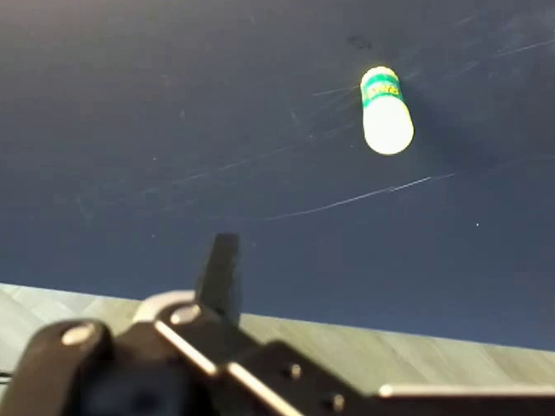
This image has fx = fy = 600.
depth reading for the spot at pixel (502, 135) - 49.1 centimetres.
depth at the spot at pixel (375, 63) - 47.5 centimetres.
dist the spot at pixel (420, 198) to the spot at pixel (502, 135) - 8.6 centimetres.
